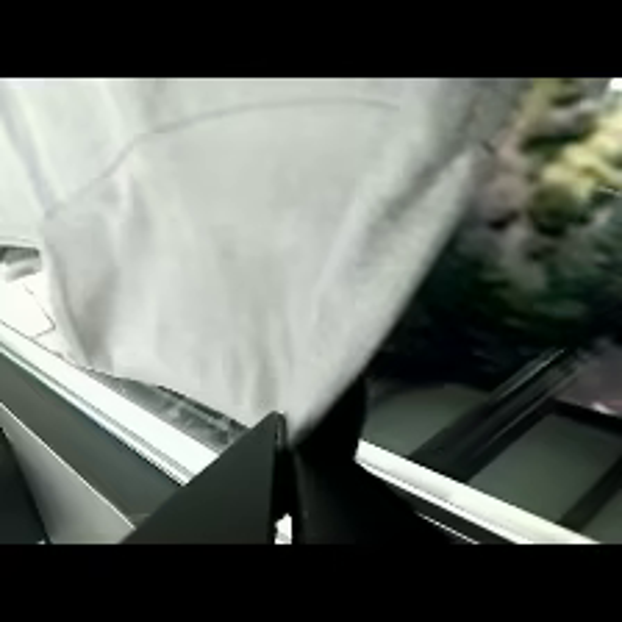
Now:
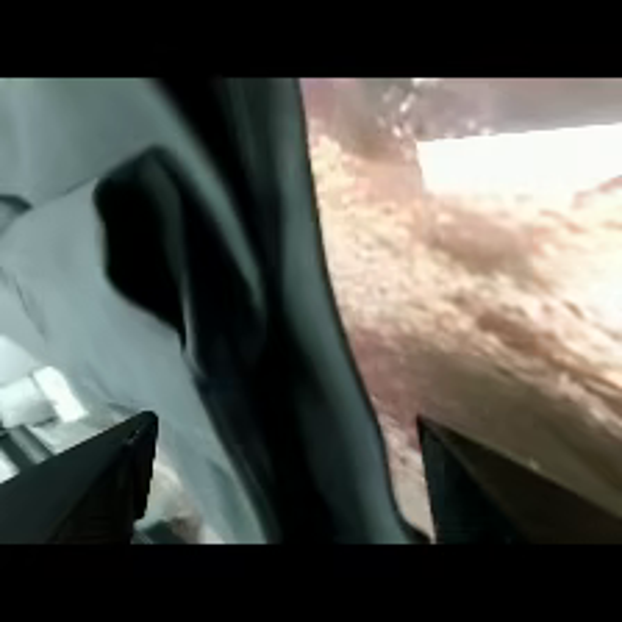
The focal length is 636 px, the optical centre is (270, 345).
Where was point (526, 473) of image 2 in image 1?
on the gripper
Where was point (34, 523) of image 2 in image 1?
on the gripper
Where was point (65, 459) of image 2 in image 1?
on the gripper
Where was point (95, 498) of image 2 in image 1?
on the gripper
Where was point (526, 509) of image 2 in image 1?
on the gripper
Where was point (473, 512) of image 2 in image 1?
on the gripper
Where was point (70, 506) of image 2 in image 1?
on the gripper
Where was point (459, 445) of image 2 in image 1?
on the gripper
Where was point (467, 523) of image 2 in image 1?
on the gripper
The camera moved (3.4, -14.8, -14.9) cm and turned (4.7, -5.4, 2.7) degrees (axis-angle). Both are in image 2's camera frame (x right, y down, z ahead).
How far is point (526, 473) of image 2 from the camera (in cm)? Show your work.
In image 1: it moves with the camera, so can't triangulate
Depth ≈ 12.8 cm
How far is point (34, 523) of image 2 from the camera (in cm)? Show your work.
In image 1: it moves with the camera, so can't triangulate
Depth ≈ 10.5 cm
